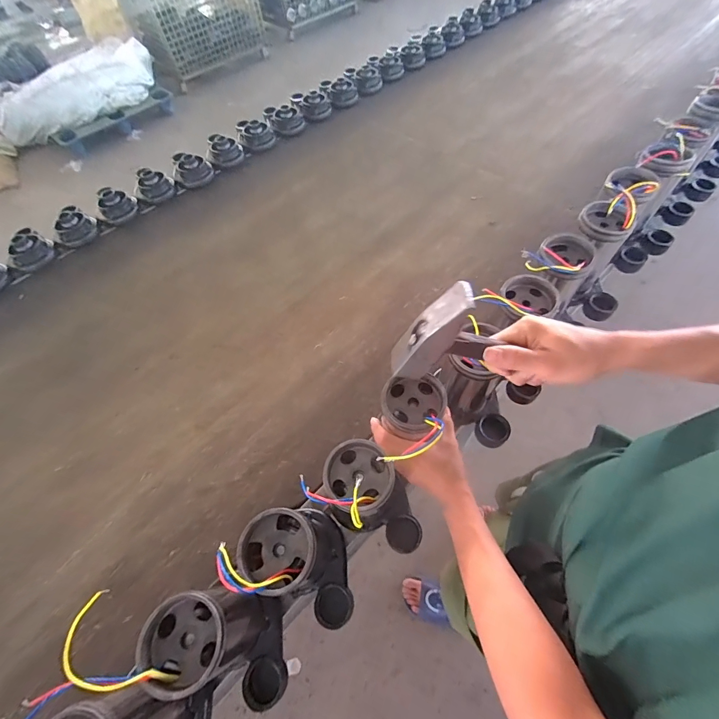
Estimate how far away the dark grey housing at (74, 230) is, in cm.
100.3
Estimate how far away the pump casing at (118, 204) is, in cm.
104.1
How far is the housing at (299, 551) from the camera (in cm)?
47.5
